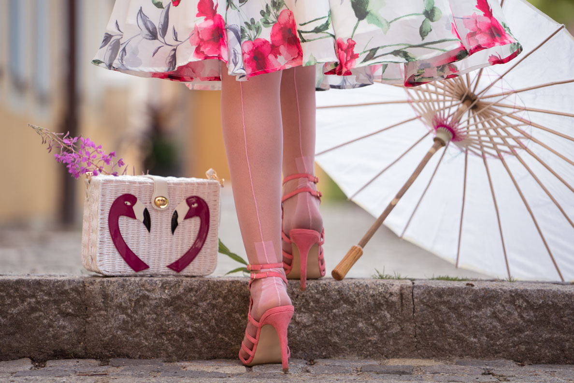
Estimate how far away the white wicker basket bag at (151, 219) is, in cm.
334.0
